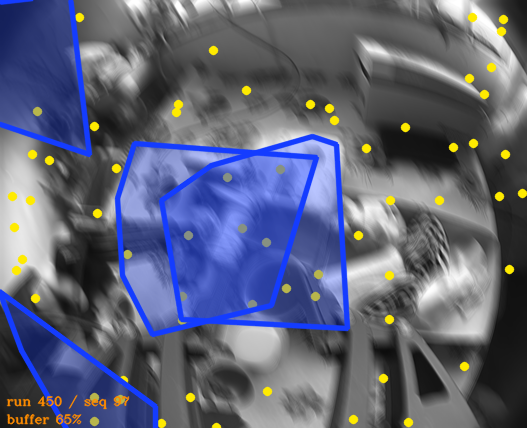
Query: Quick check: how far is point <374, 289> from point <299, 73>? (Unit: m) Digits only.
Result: 0.512
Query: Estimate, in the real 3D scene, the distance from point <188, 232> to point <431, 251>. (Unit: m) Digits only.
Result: 0.305
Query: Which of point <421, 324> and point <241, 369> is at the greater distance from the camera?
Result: point <241, 369>
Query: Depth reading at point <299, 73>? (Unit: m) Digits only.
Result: 0.413
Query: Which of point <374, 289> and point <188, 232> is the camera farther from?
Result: point <188, 232>
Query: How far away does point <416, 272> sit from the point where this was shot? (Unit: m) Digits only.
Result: 0.194
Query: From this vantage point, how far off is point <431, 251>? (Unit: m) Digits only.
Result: 0.179
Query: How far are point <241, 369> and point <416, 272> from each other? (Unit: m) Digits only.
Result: 0.257
